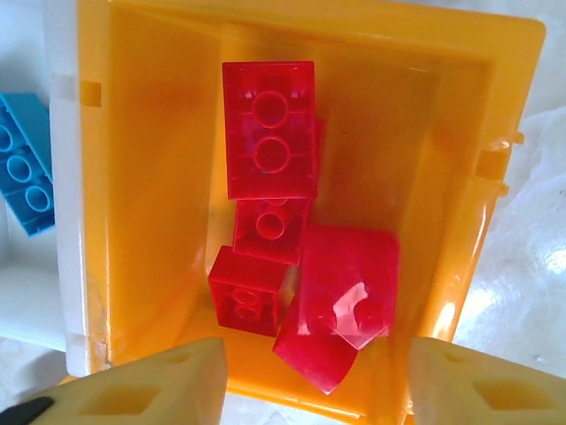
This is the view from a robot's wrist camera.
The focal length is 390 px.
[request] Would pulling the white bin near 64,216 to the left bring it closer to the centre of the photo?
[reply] no
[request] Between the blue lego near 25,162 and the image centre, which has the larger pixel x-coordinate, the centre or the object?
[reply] the centre
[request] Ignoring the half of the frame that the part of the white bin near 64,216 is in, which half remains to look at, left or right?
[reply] right
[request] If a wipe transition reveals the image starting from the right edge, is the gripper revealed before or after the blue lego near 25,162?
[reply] before
